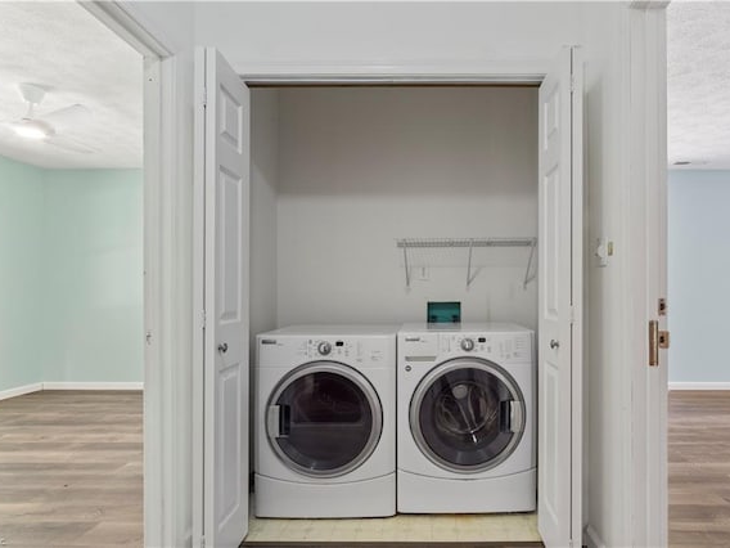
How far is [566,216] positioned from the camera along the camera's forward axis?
88.4 inches

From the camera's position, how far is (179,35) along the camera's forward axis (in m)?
2.44

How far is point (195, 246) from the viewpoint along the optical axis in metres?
2.26

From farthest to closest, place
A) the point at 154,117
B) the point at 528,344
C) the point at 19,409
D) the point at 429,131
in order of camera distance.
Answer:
the point at 19,409
the point at 429,131
the point at 528,344
the point at 154,117

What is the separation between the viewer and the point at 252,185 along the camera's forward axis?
3.26 metres

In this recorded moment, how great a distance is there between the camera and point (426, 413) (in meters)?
2.93

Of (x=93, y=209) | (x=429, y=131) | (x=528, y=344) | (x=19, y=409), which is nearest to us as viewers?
(x=528, y=344)

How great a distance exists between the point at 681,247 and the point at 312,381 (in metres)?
4.89

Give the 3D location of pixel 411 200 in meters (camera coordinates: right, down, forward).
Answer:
(0.28, -0.44, 3.82)

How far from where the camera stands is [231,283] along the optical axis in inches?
99.7

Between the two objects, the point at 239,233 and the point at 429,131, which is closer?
the point at 239,233

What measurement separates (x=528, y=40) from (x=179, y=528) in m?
2.34

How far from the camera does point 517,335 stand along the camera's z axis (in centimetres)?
292

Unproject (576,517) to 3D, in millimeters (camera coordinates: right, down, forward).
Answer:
(725, 835, 2204)

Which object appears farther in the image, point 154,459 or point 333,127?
point 333,127

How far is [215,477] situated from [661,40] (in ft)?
6.93

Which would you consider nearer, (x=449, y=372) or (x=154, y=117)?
(x=154, y=117)

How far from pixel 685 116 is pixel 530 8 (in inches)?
101

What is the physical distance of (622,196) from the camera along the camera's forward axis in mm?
2117

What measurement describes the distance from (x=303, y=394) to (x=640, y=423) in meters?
1.46

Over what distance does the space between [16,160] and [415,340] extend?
4930 mm

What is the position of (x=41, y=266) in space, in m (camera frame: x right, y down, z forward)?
(-3.23, -0.07, 6.48)

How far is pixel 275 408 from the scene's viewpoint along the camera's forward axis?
9.61ft
